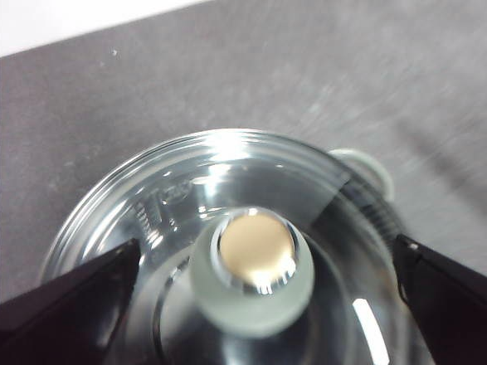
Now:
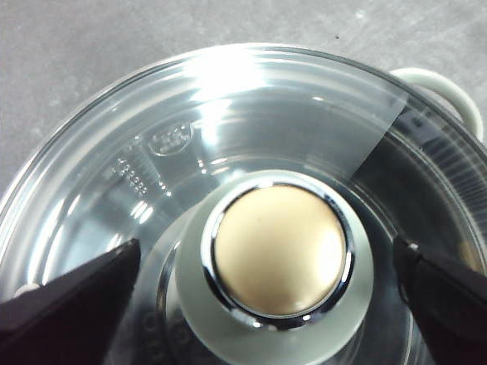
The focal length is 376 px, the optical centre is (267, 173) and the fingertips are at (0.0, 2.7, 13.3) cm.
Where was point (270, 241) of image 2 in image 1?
[252, 245]
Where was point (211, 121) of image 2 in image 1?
[205, 180]
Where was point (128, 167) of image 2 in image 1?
[143, 210]
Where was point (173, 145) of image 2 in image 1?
[176, 196]
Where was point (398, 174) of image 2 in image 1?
[346, 227]
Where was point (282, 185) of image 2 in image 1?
[260, 214]
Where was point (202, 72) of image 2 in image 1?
[202, 147]
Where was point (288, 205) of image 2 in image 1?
[263, 225]
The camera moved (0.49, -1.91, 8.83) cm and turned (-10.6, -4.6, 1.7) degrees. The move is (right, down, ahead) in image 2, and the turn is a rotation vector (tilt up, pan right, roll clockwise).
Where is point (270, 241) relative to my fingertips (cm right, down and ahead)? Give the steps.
In image 1: (252, 245)
Lens distortion: small
Corrected for the turn = (252, 245) rotated by (10.6, 4.6, -1.7) degrees = (283, 175)
Parallax in y = 175 - 241 = -66 px
Pixels from centre = 175 - 173 = 2 px
Depth = (focal length * move down - pixels from centre * move ahead) / parallax = (376 * (-1.91) - 2 * 8.83) / (-66) = (-718.16 - 17.66) / (-66) = -735.82 / (-66) = 11.1 cm
Right of the camera = (x - centre x) * depth / focal length = (270 - 267) * 11.1 / 376 = 0.1 cm
Down from the camera = (y - centre y) * depth / focal length = (241 - 173) * 11.1 / 376 = 2.0 cm
Offset = (right, down, depth) - fingertips = (0.1, 2.0, 11.1) - (0.0, 2.7, 13.3) = (0.1, -0.7, -2.2) cm
Between the fingers? maybe
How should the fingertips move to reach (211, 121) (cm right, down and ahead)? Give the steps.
In image 1: (205, 180)
Lens distortion: small
Corrected for the turn = (205, 180) rotated by (10.6, 4.6, -1.7) degrees = (234, 112)
Parallax in x = 234 - 211 = 23 px
Pixels from centre = 234 - 267 = -33 px
Depth = (focal length * move right - pixels from centre * move ahead) / parallax = (376 * 0.49 - (-33) * 8.83) / 23 = (184.24 - (-291.39)) / 23 = 475.63 / 23 = 20.7 cm
Right of the camera = (x - centre x) * depth / focal length = (211 - 267) * 20.7 / 376 = -3.1 cm
Down from the camera = (y - centre y) * depth / focal length = (121 - 173) * 20.7 / 376 = -2.9 cm
Offset = (right, down, depth) - fingertips = (-3.1, -2.9, 20.7) - (0.0, 2.7, 13.3) = (-3.1, -5.6, 7.4) cm
Between the fingers? no
